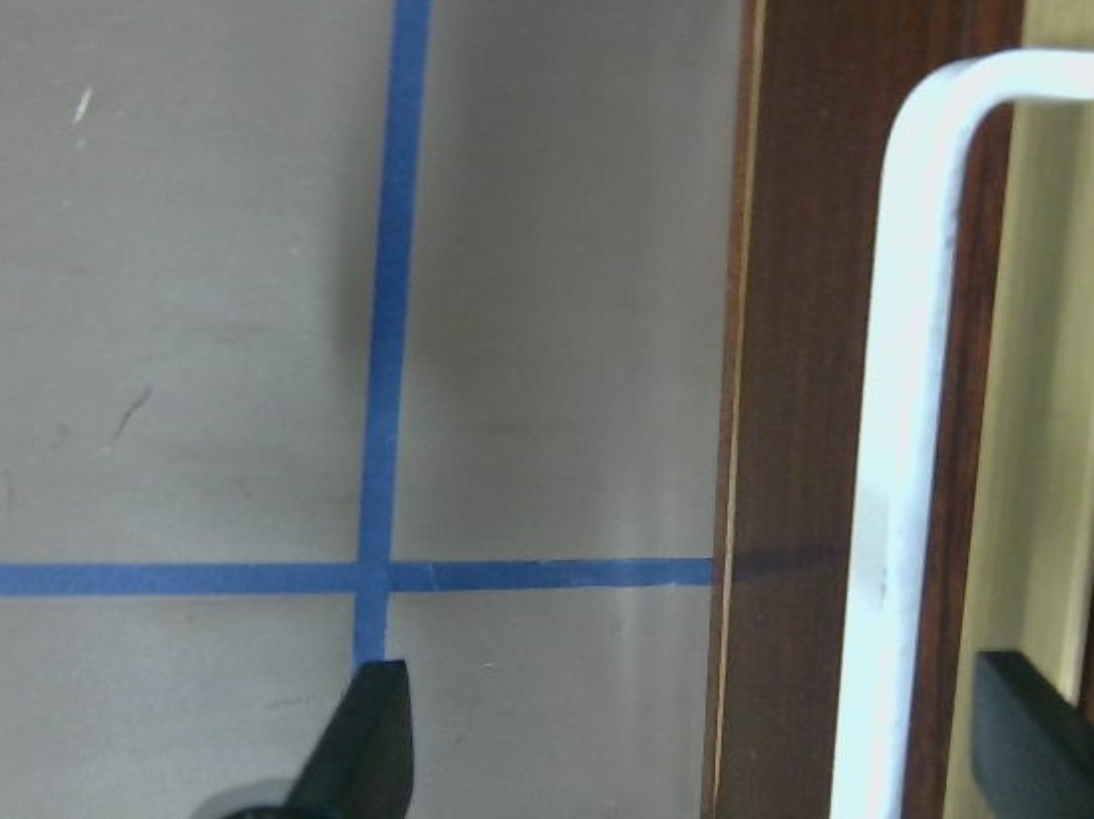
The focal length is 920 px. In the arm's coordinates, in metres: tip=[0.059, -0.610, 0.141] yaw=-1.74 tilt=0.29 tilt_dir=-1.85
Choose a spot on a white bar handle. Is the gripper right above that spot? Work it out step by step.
White bar handle: at (907, 459)
Spot straight below the gripper: (525, 461)
Error right in the image ≈ 0.036 m
Error up in the image ≈ 0.039 m
Image right, in the arm's axes = (cos(yaw), sin(yaw)) = (cos(-1.74), sin(-1.74)) = (-0.168, -0.986)
Image up, in the arm's axes = (-sin(yaw), cos(yaw)) = (0.986, -0.168)
Move = error right × image right + error up × image up = 0.036 × (-0.168, -0.986) + 0.039 × (0.986, -0.168) = (0.032, -0.042) m
Goal = tip + move = (0.059, -0.610) + (0.032, -0.042) = (0.091, -0.652) m
Length of the move = √(0.032² + (-0.042)²) = 0.053 m
Lined up (within 0.02 m)? 0.053 ≥ 0.02, so no
